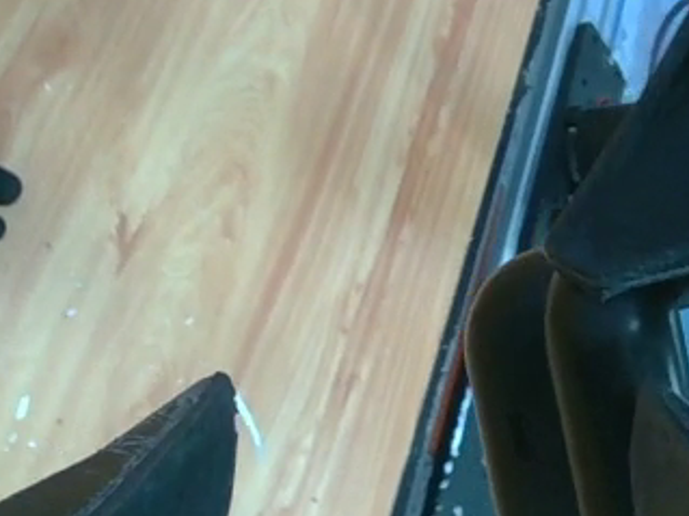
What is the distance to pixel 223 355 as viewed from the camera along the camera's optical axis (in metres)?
0.406

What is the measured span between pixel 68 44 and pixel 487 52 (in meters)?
0.292

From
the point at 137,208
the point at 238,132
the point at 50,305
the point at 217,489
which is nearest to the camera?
the point at 217,489

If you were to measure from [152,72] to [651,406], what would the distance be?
30.0cm

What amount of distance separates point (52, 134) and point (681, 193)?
26.4 cm

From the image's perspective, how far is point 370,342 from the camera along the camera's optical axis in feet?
1.572

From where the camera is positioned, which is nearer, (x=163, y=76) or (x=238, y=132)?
(x=163, y=76)

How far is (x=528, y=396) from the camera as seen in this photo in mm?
164

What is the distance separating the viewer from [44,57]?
1.160ft

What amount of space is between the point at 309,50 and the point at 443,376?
19.6cm

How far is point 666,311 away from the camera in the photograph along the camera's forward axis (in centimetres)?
15.2

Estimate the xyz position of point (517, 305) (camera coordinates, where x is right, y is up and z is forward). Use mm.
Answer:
(31, -9, 165)

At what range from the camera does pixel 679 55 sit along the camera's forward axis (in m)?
0.154

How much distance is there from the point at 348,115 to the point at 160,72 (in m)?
0.114

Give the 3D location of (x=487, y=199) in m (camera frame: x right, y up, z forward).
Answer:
(0.089, 0.036, 0.571)

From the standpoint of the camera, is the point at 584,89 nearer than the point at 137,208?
No

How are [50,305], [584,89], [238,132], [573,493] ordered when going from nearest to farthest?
[573,493], [50,305], [238,132], [584,89]

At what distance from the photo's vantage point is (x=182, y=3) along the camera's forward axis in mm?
402

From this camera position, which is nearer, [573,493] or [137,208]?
[573,493]

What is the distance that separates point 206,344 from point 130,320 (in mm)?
38

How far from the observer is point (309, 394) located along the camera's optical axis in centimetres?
44.4

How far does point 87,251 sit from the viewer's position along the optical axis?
1.186ft

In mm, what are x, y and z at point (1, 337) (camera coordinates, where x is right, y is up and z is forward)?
(-117, -28, 334)
